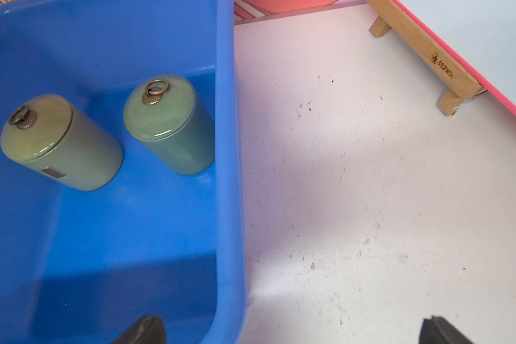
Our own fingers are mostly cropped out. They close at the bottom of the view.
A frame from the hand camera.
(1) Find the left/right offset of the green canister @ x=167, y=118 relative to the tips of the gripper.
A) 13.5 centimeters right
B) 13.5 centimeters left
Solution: B)
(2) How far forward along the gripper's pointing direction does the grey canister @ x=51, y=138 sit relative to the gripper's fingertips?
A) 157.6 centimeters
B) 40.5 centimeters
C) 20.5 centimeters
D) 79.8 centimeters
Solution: C)
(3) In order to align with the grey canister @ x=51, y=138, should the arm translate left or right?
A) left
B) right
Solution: A)
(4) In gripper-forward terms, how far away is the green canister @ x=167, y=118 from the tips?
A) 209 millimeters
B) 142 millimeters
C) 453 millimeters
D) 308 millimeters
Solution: A)
